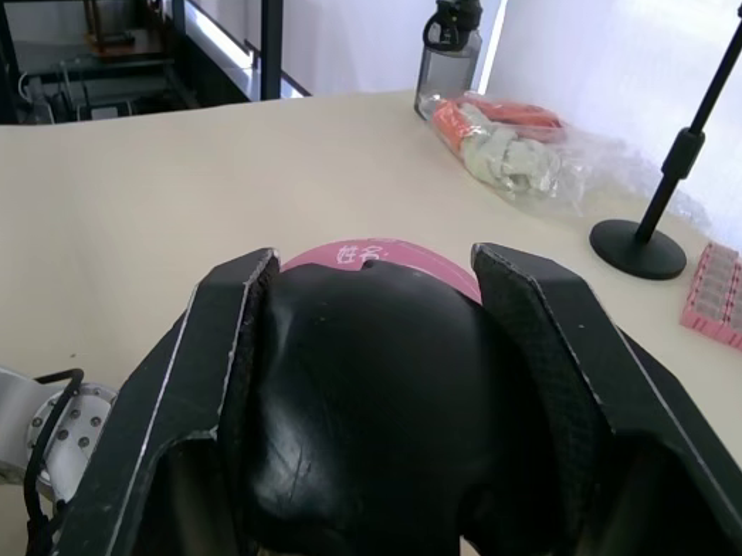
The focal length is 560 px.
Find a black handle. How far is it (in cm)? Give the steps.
Pixel: (365, 419)
Opposite edges: (246, 418), (545, 418)
Apparent span = 545 - 246 = 299 px
Real span ≈ 3.7 cm
Depth = focal length × real span / apparent span = 560 × 3.7 / 299 = 6.9 cm
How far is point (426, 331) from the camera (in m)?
0.074
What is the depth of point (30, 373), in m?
0.422
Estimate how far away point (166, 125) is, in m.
0.811
